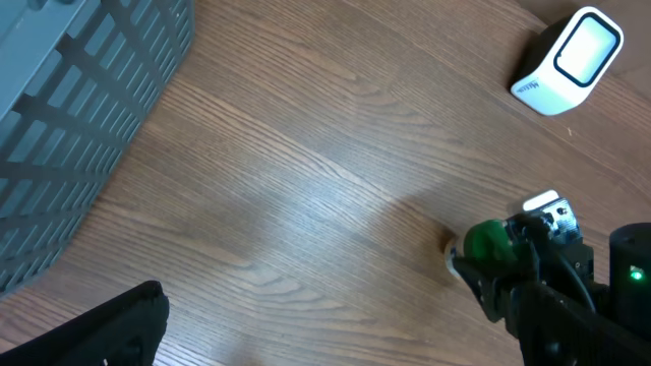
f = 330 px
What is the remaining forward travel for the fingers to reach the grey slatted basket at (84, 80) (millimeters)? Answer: 136
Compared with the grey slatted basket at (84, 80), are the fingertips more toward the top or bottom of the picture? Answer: bottom
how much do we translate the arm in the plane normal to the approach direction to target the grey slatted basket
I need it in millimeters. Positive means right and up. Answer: [-147, 41]
